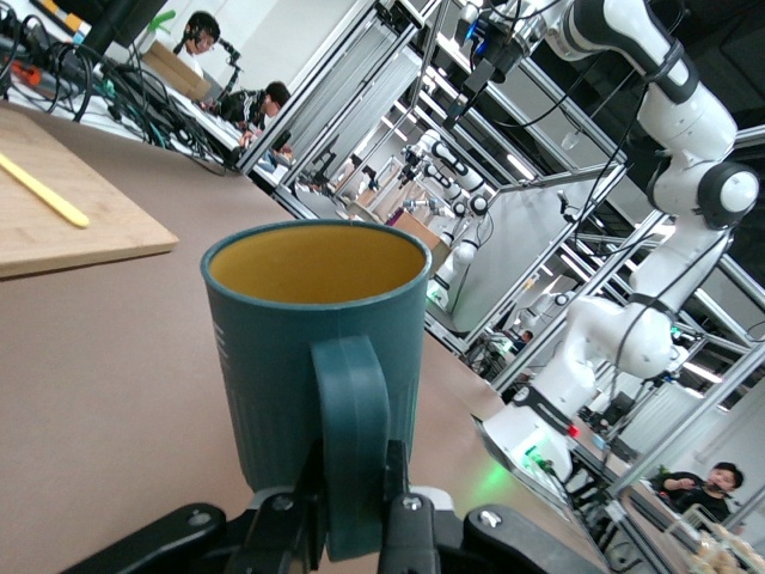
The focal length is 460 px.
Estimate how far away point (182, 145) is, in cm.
123.3
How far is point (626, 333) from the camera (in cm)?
88.3
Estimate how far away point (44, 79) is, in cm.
73.9
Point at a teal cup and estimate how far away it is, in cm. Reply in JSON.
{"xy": [293, 317], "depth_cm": 12.9}
